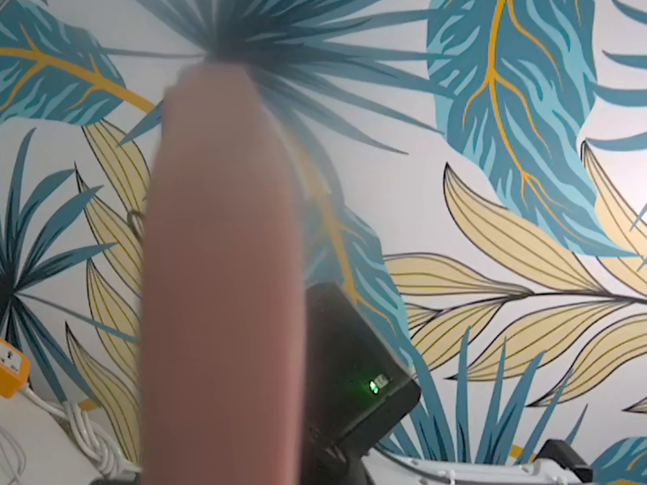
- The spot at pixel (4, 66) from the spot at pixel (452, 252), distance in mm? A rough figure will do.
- 609 mm.
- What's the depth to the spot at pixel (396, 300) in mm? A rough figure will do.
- 775 mm.
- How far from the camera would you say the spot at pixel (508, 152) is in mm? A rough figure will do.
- 758 mm.
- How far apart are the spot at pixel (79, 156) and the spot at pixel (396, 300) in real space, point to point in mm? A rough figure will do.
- 440 mm.
